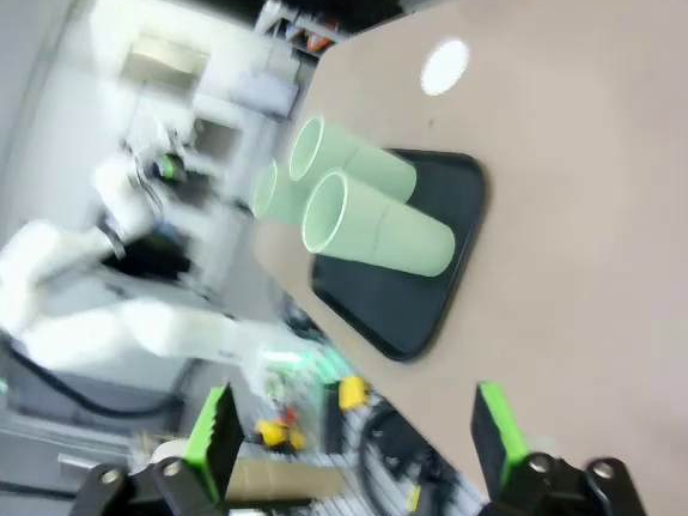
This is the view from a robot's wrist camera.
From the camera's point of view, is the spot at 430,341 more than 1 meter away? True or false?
false
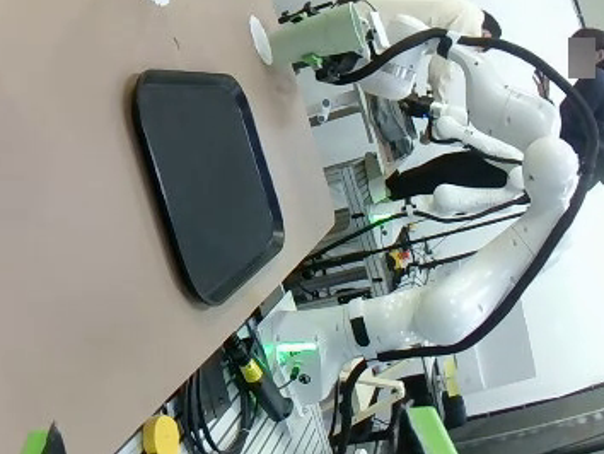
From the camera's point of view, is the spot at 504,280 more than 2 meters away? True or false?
false
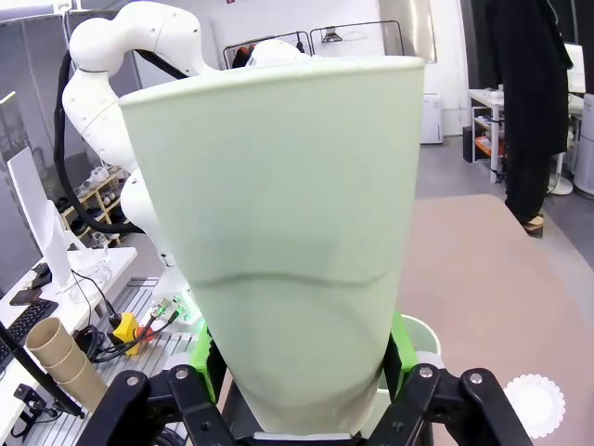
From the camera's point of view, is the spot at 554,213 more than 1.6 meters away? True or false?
true
